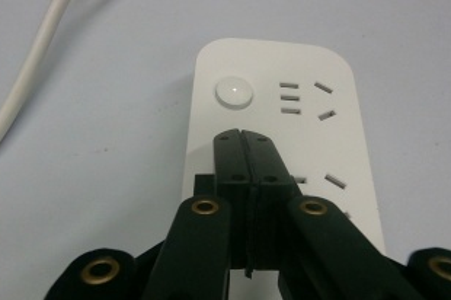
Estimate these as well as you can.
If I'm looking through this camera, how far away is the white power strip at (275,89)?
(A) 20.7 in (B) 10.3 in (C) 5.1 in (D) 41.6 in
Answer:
(C)
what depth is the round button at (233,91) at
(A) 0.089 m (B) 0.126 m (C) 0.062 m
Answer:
(B)
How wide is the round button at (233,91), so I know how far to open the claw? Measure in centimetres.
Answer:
1.5 cm
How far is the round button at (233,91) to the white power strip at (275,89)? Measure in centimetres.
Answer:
1.8 cm
